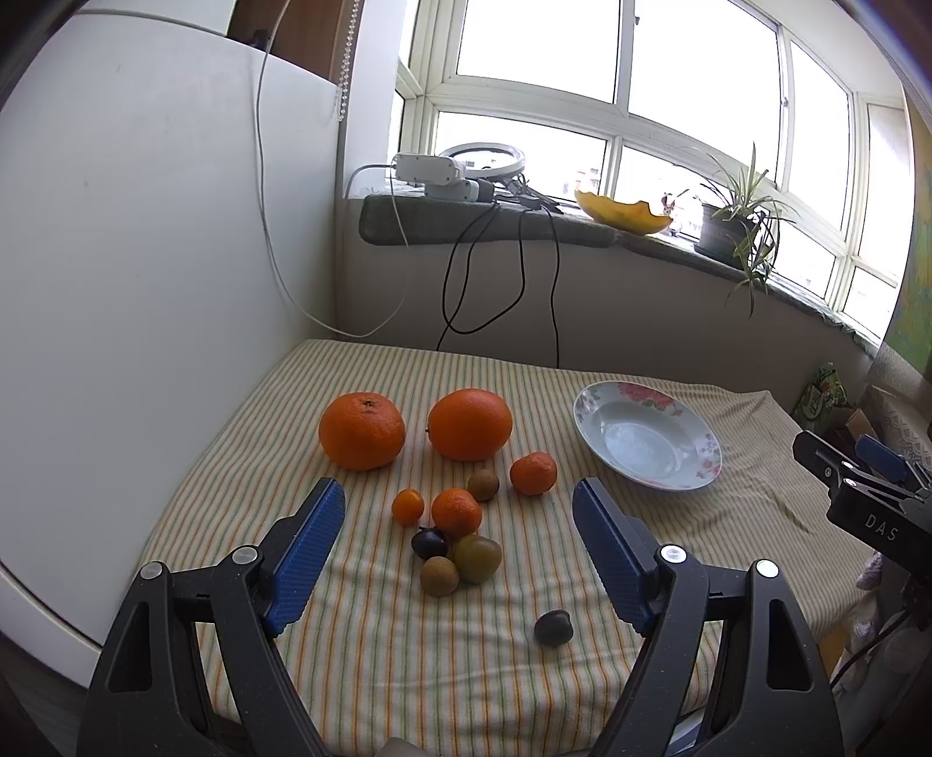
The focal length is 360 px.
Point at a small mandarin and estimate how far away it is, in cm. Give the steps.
Position in the image: (533, 472)
Edges: (512, 485), (556, 463)
Apparent size = sqrt((556 - 512)^2 + (485 - 463)^2) = 49 px
Actual size: about 3.9 cm
Depth = focal length * actual size / apparent size = 360 * 3.9 / 49 = 28.7 cm
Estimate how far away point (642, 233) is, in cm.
52.5
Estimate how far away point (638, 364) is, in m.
0.630
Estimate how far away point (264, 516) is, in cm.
23.4
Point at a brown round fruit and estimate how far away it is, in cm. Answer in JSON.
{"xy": [482, 484], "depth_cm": 27.4}
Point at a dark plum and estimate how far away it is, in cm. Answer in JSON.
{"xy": [430, 542], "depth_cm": 22.3}
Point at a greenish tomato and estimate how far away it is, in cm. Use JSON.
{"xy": [478, 558], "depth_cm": 20.9}
